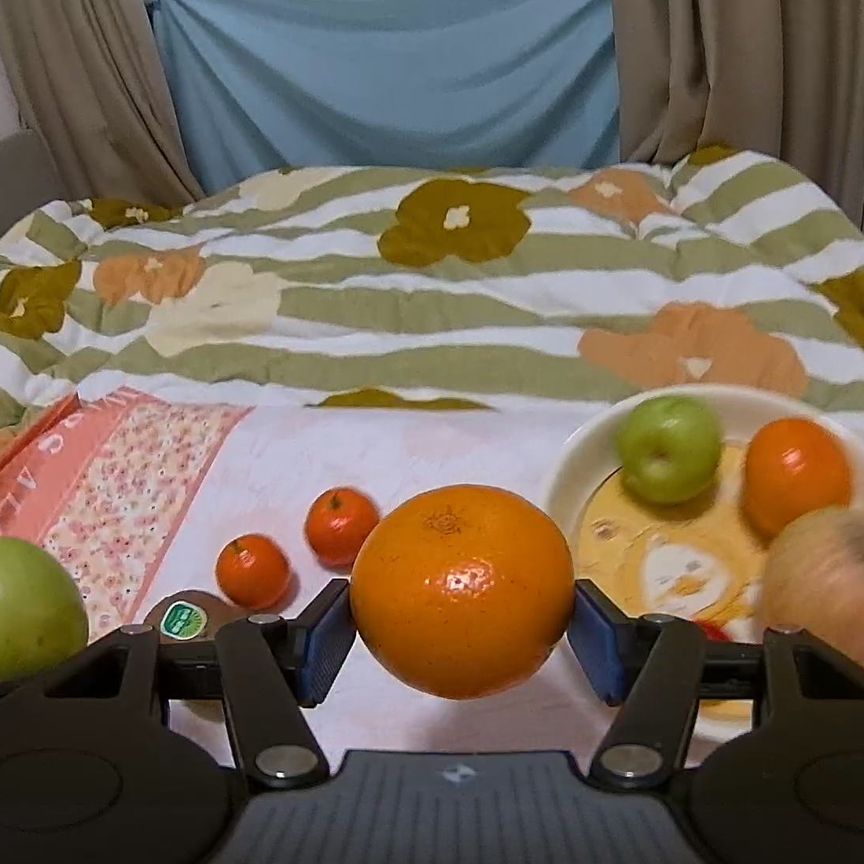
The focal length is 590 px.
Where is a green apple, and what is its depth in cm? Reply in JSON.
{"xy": [668, 442], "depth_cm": 26.3}
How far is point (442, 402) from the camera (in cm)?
65.1
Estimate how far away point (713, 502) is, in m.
0.284
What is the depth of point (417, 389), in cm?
68.0
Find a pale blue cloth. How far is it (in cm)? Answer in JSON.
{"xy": [288, 66], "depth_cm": 121.8}
